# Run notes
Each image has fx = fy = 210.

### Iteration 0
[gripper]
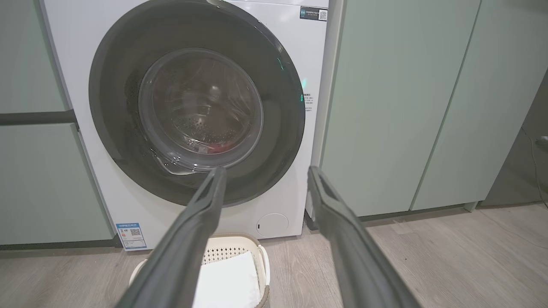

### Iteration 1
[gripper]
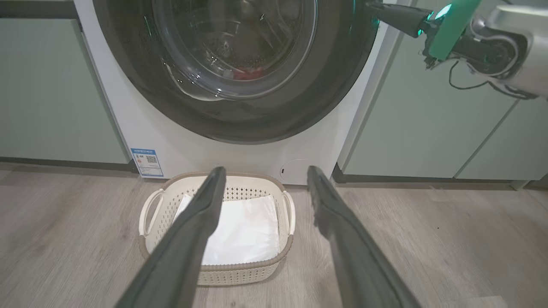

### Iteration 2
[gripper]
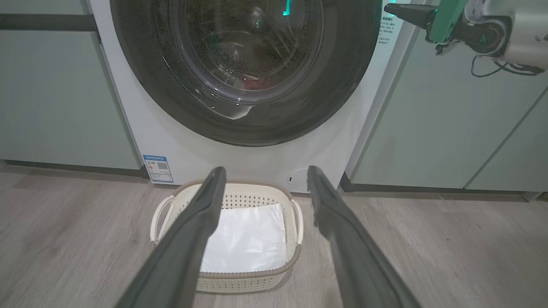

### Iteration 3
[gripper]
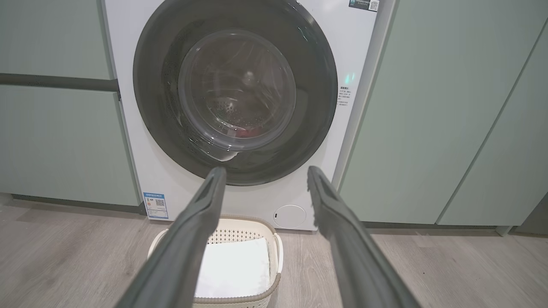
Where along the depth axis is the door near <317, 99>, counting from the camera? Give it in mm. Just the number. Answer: 517
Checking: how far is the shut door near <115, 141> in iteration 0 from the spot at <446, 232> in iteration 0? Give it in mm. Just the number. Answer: 1211
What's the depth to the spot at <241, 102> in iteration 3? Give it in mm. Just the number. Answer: 577
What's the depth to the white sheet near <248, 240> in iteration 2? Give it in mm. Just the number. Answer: 532
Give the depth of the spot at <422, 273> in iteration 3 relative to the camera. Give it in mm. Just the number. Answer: 681
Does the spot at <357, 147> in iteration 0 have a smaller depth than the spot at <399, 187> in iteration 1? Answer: Yes
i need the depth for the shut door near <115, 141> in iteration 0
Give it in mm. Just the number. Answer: 502
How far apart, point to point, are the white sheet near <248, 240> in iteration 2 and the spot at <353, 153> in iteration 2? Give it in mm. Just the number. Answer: 394
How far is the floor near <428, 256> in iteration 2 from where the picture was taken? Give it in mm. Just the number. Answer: 586
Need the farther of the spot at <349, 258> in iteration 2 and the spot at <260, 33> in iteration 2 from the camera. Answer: spot at <260, 33> in iteration 2
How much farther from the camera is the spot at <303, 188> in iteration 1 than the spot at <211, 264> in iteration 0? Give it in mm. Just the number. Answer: 110
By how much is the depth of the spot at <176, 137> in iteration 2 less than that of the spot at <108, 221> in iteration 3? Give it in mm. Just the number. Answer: 188
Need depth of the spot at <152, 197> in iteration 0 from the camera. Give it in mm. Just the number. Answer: 614
